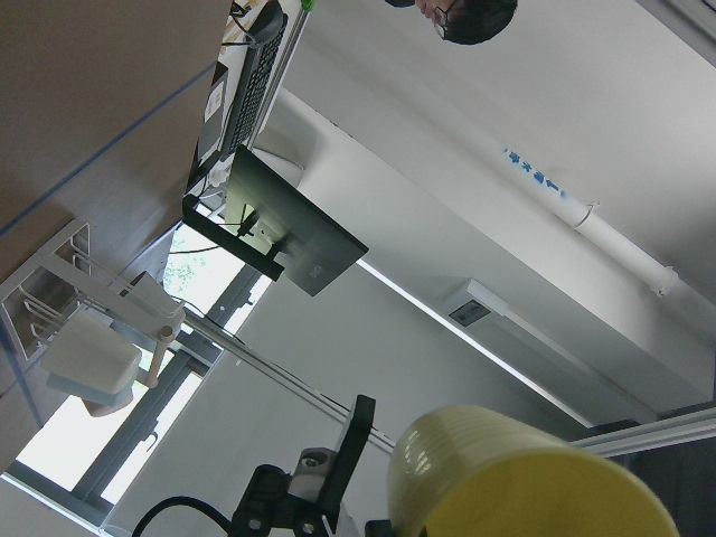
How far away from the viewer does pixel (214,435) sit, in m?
Roughly 2.324m
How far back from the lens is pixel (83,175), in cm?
Roughly 57.1cm
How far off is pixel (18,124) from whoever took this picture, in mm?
Roughly 417mm
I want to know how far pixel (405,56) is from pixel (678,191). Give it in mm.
Roughly 1518mm
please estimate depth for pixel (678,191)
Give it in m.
Roughly 2.583m
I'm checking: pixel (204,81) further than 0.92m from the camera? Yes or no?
No
